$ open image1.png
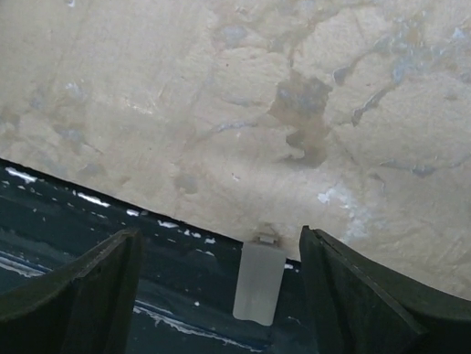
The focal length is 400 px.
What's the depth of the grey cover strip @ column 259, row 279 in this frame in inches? 8.7in
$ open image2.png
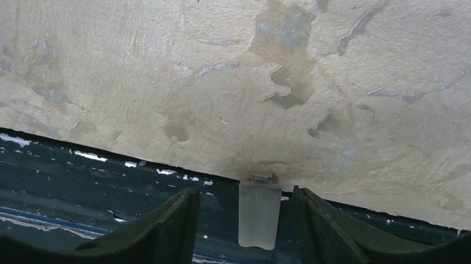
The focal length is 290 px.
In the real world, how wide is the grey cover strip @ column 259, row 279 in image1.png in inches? 0.9in
